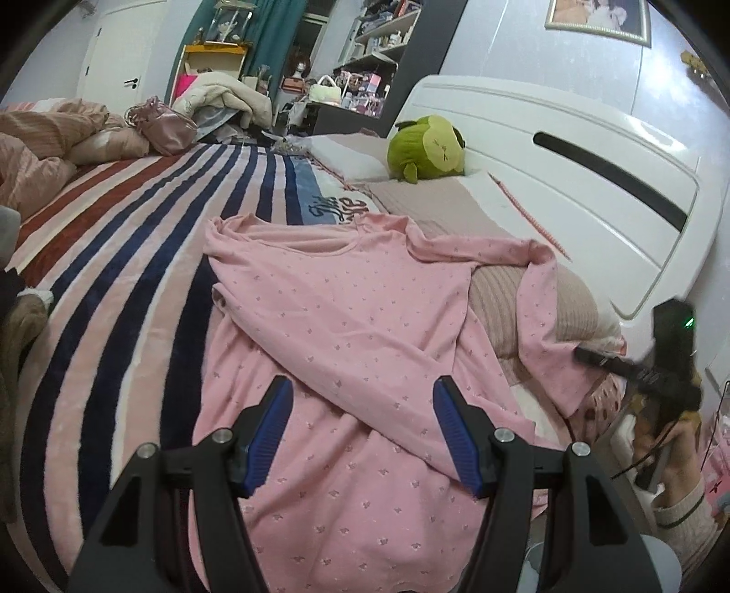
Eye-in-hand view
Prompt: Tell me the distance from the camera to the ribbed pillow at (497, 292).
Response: It's roughly 34.7 cm from the lens.

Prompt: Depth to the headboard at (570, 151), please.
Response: Estimated at 54.1 cm.

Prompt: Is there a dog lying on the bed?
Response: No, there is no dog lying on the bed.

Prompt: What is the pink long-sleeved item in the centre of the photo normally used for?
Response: Wearing as clothing

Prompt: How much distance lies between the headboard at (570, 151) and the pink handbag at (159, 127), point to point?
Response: Roughly 126.9 cm.

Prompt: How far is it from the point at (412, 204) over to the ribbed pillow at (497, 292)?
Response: Roughly 33.4 cm.

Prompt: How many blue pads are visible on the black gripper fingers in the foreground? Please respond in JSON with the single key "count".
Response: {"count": 2}

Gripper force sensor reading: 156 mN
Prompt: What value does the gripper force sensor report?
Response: The gripper force sensor reports 156 mN.

